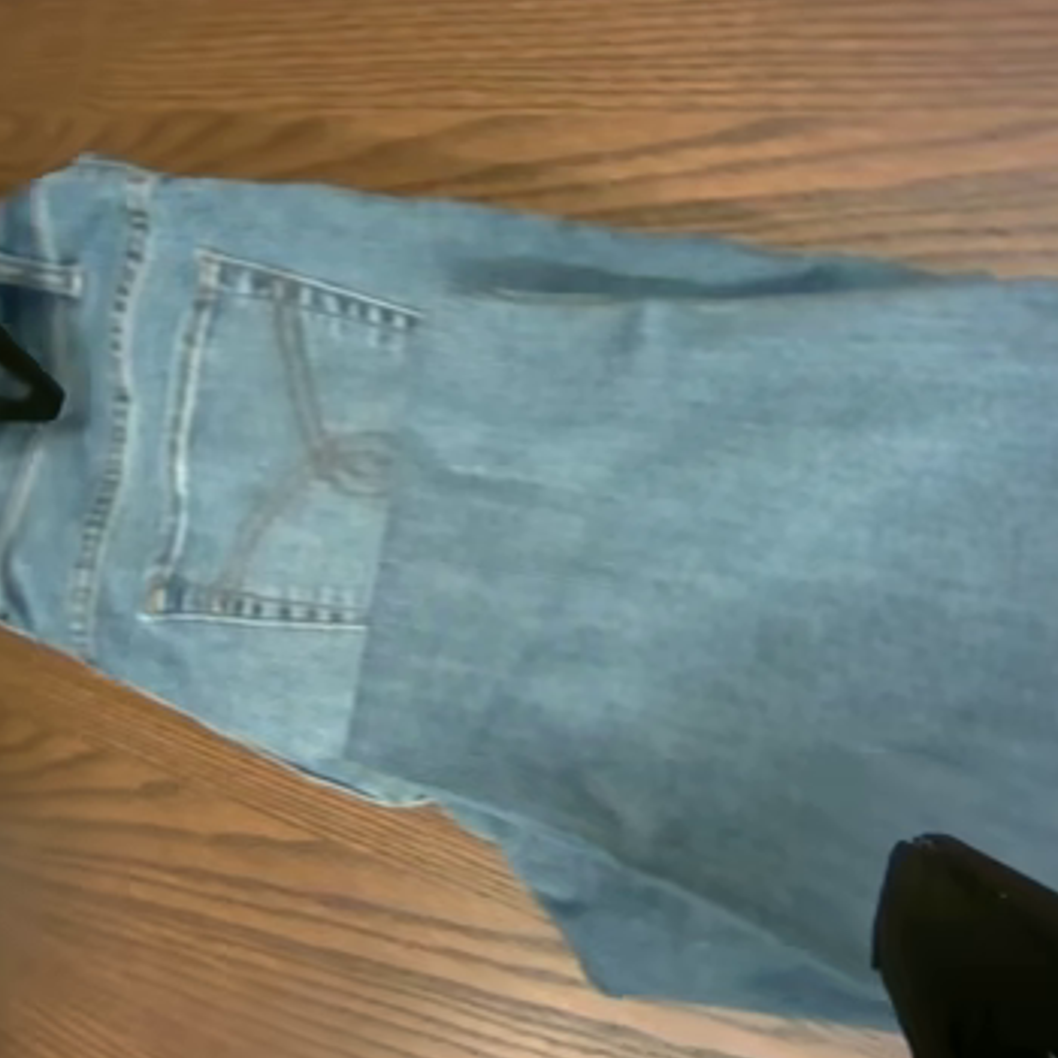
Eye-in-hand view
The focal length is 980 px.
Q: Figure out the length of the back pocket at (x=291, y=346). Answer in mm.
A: about 138 millimetres
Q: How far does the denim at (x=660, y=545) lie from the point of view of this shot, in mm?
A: about 313 millimetres
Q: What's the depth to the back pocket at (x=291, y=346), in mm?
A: about 387 millimetres
